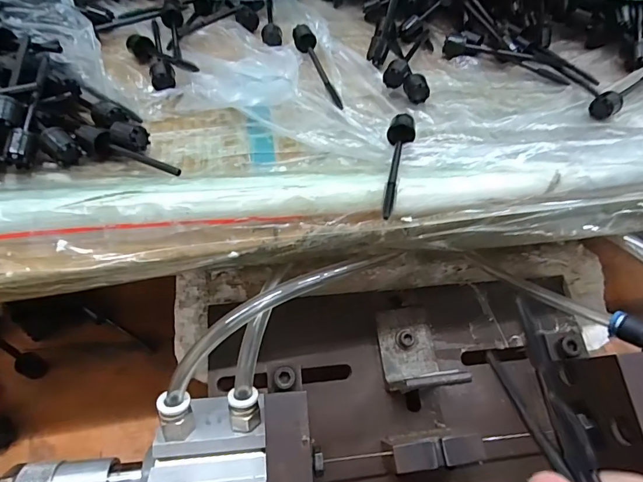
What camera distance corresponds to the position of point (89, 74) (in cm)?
24.1

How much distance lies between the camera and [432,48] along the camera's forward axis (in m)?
0.318

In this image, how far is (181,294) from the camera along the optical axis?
0.923 ft

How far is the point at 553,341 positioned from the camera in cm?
25.6

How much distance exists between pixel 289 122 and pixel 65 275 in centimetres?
14.6

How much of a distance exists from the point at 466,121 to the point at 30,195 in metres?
0.243

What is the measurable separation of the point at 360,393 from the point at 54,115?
0.239 m

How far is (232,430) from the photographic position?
0.629 ft

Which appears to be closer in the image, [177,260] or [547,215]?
[177,260]

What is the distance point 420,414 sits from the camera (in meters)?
0.252

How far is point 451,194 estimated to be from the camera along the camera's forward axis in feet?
0.674

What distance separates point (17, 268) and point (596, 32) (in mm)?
427

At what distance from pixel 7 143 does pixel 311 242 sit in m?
0.157

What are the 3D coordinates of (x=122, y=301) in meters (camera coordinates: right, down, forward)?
(-0.152, 0.047, 0.315)

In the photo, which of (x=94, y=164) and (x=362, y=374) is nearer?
(x=94, y=164)

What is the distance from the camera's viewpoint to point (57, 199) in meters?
0.185

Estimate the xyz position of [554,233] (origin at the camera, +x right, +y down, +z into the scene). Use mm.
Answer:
(125, -4, 221)

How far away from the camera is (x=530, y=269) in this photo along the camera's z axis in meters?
0.304

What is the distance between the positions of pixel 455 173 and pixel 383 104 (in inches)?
3.27

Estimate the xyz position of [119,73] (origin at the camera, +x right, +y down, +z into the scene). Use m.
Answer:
(-0.133, -0.110, 0.270)

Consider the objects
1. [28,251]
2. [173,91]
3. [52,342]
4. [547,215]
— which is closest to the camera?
[28,251]

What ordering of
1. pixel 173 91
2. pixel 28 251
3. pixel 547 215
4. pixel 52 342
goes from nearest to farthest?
pixel 28 251
pixel 547 215
pixel 173 91
pixel 52 342

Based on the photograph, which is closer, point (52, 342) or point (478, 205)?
point (478, 205)
